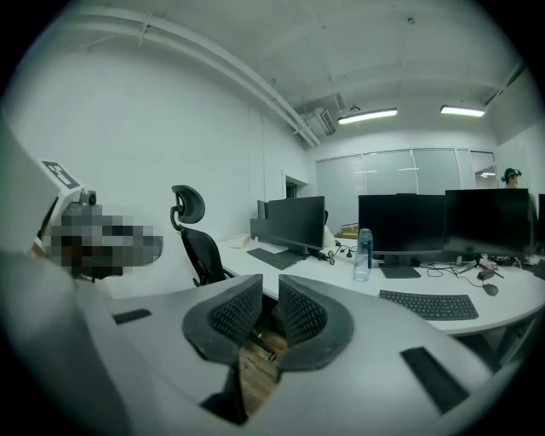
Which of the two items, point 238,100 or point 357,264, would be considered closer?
point 357,264

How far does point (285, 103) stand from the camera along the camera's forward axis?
5.641 ft

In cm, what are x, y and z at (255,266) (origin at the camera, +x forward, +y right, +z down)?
(79.2, -10.8, 33.6)

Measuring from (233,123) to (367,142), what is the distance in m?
2.896

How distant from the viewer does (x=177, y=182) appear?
107.4 cm

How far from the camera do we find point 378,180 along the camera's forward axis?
2.287 meters

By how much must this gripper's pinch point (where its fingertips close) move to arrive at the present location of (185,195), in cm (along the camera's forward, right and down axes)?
(43.6, -40.5, -14.2)

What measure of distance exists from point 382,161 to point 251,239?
312.4 cm

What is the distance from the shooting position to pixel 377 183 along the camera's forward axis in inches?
90.56

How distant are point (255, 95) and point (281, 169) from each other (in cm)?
149.9

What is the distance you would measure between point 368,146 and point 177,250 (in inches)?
153.37

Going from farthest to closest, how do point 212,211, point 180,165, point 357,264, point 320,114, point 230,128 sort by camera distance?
point 320,114
point 230,128
point 212,211
point 180,165
point 357,264

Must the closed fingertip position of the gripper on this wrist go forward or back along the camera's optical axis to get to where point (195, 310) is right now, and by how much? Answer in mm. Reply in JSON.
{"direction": "back", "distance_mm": 54}

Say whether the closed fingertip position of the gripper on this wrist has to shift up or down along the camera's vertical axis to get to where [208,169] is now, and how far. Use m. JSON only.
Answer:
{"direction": "up", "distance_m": 0.560}

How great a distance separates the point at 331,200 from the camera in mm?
2993

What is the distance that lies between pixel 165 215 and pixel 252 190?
1163mm

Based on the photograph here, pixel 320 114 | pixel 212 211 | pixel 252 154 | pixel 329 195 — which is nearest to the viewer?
pixel 212 211

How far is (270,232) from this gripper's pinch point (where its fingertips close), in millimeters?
1017

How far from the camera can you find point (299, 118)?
2.109m

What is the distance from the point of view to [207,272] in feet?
2.351

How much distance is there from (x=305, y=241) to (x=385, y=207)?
1.676 feet

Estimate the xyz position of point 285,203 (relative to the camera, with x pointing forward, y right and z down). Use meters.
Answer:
(0.967, 0.105, -0.077)

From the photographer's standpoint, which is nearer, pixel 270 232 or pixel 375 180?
pixel 270 232

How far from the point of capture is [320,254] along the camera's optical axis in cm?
88.7

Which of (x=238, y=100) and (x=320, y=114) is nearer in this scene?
(x=238, y=100)

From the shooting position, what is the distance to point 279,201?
102.1 cm

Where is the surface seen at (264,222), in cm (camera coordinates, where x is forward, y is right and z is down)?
(133.6, -7.8, 9.0)
